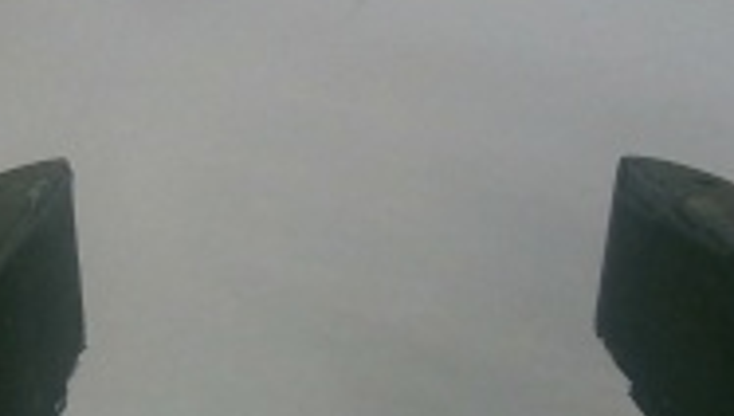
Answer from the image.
Say the depth of the point at (119, 33).
A. 20 cm
B. 38 cm
A
How much distance lies between the point at (25, 300) and the point at (571, 64), point to point?
A. 14 cm
B. 23 cm
A
I want to know how far the point at (425, 339) is from the point at (143, 1).
A. 11 cm
B. 6 cm
A
camera to the point at (425, 339) distance pls
A. 25 cm
B. 15 cm
C. 41 cm
B
Let me know the depth of the point at (571, 64).
A. 19 cm
B. 36 cm
C. 10 cm
D. 69 cm
A
